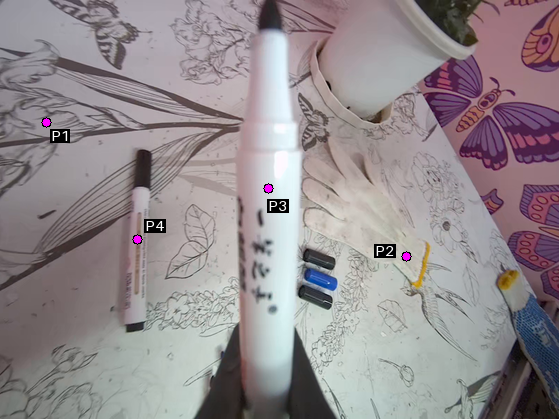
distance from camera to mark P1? Looks like 18.0 cm.
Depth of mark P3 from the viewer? The depth is 4.6 cm.
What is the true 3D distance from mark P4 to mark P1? That's roughly 11.9 cm.
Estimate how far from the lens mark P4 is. Around 17.9 cm.
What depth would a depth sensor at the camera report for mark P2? I'd estimate 32.8 cm.
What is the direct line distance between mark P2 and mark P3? roughly 33.6 cm
